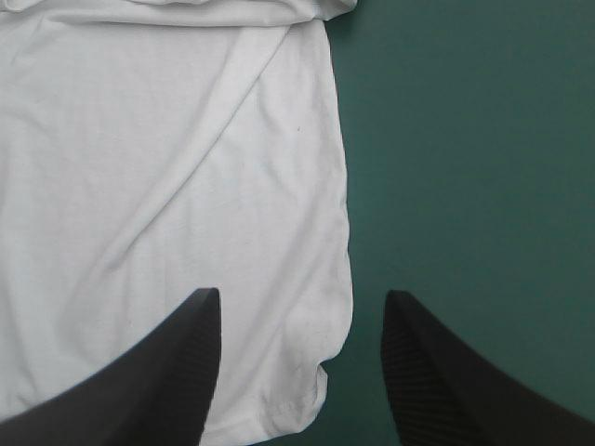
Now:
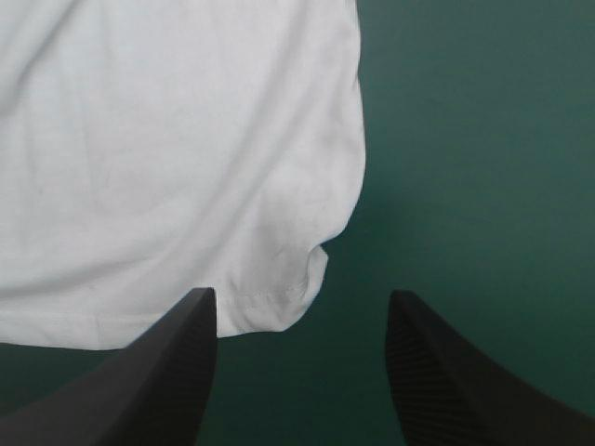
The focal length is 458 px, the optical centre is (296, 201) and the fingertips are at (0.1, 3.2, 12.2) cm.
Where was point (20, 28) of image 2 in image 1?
[134, 215]
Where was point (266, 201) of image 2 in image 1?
[287, 332]
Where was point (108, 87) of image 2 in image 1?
[185, 252]
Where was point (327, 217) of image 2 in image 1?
[328, 342]
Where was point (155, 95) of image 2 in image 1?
[216, 257]
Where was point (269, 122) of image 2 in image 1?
[290, 277]
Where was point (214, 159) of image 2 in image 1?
[253, 302]
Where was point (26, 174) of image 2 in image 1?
[121, 310]
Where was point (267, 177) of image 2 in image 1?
[287, 316]
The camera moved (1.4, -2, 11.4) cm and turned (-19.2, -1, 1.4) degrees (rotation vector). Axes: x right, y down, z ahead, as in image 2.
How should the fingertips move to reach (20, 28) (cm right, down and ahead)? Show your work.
In image 1: (134, 215)
Lens distortion: small
Corrected for the turn = (134, 215) rotated by (19.2, 1, -1.4) degrees = (134, 62)
Disparity in x = 134 - 20 = 114 px
Pixels from centre = 134 - 296 = -162 px
Depth = (focal length * move right - pixels from centre * move ahead) / disparity = (458 * 1.4 - (-162) * 11.4) / 114 = (641.2 - (-1846.8)) / 114 = 2488 / 114 = 21.8 cm
Right of the camera = (x - centre x) * depth / focal length = (20 - 296) * 21.8 / 458 = -13.1 cm
Down from the camera = (y - centre y) * depth / focal length = (28 - 201) * 21.8 / 458 = -8.2 cm
From the fingertips = (right, down, depth) - fingertips = (-13.1, -8.2, 21.8) - (0.1, 3.2, 12.2) = (-13.2, -11.4, 9.6) cm
If I closed now, would that point be between the fingertips? no
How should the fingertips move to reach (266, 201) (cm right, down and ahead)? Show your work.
In image 1: (287, 332)
Lens distortion: small
Corrected for the turn = (287, 332) rotated by (19.2, 1, -1.4) degrees = (296, 175)
Disparity in x = 296 - 266 = 30 px
Pixels from centre = 296 - 296 = 0 px
Depth = (focal length * move right - pixels from centre * move ahead) / disparity = (458 * 1.4 - 0 * 11.4) / 30 = (641.2 - 0) / 30 = 641.2 / 30 = 21.4 cm
Right of the camera = (x - centre x) * depth / focal length = (266 - 296) * 21.4 / 458 = -1.4 cm
Down from the camera = (y - centre y) * depth / focal length = (201 - 201) * 21.4 / 458 = 0.0 cm
From the fingertips = (right, down, depth) - fingertips = (-1.4, 0.0, 21.4) - (0.1, 3.2, 12.2) = (-1.5, -3.2, 9.2) cm
If I closed now, would that point be between the fingertips? no
